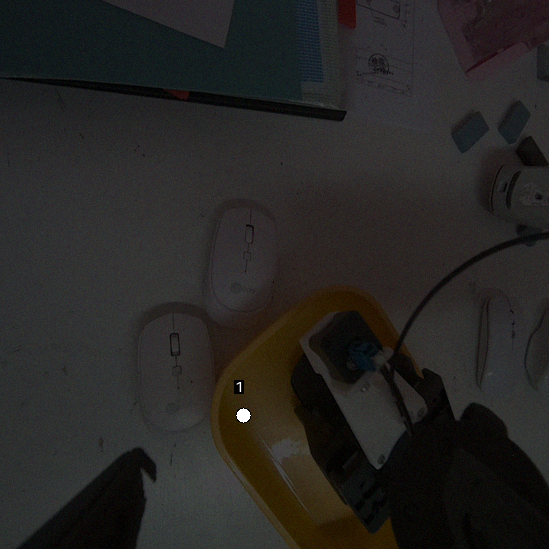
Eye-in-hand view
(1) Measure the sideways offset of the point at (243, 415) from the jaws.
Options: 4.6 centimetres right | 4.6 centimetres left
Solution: 4.6 centimetres left
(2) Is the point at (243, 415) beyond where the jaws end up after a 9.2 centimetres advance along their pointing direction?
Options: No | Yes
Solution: Yes
